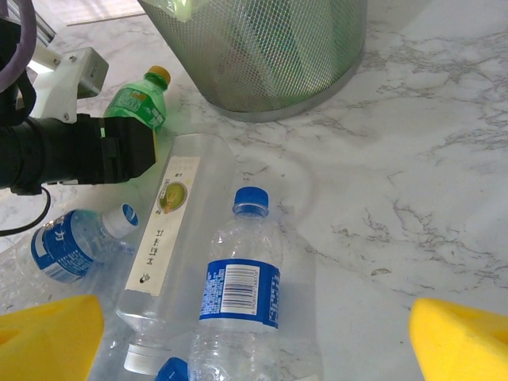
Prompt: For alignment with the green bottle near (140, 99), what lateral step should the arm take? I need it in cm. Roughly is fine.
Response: 14 cm to the left

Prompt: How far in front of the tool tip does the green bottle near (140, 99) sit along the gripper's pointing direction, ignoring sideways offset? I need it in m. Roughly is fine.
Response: around 0.30 m

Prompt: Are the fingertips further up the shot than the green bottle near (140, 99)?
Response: no

